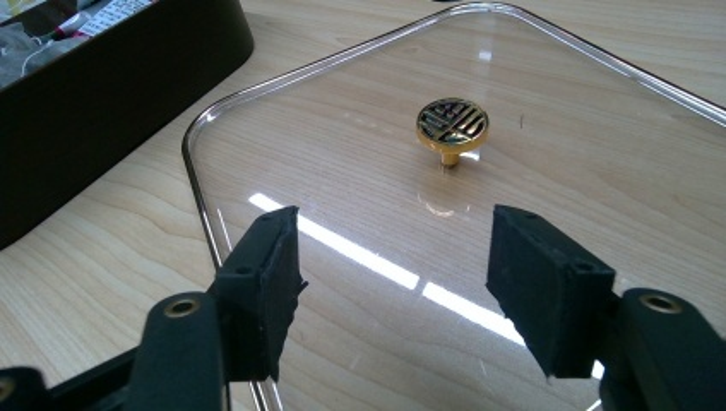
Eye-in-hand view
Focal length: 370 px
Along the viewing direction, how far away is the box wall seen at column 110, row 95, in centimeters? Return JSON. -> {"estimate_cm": 21.1}
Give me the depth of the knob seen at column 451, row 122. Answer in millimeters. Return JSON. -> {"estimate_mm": 171}
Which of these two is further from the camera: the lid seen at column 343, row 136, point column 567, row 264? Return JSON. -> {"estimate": "lid seen at column 343, row 136"}
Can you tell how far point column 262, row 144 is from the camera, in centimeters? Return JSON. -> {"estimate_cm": 22.2}
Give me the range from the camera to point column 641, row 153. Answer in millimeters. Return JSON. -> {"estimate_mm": 182}
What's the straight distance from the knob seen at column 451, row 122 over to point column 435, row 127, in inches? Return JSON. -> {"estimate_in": 0.3}
